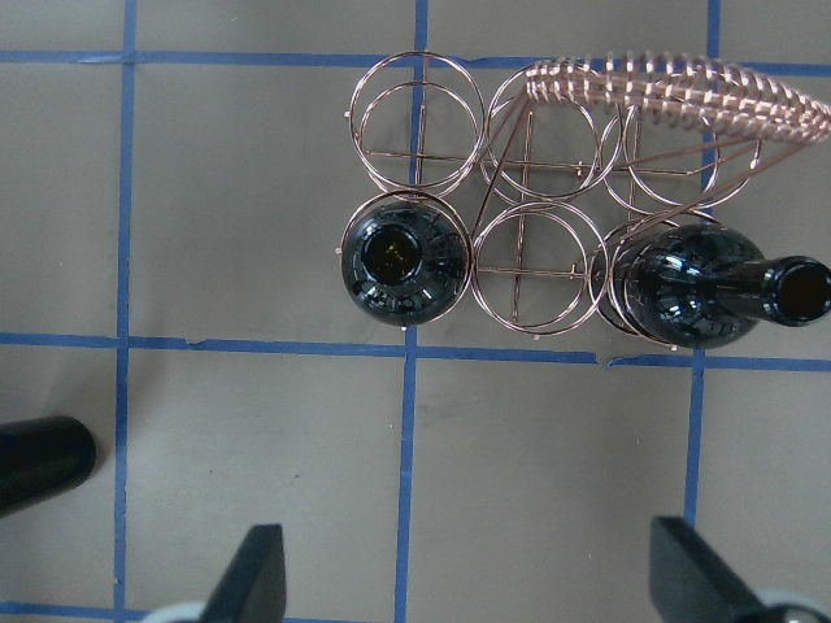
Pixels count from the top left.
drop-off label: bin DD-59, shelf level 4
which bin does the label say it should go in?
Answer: bin DD-59
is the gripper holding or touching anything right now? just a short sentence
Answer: no, the gripper is open and there's nothing between its fingers.
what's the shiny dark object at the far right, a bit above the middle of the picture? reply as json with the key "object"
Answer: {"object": "bottle"}
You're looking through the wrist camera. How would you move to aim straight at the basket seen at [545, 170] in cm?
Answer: For the TCP to aim directly at the basket seen at [545, 170], the required in-plane correction is 9.1 cm to the right and 14.2 cm up.
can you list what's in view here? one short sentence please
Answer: there's a copper wire rack with a coiled handle, two dark bottles in it, a dark rounded object at the left edge, blue tape lines on a grey surface, and two dark gripper fingertips at the bottom.
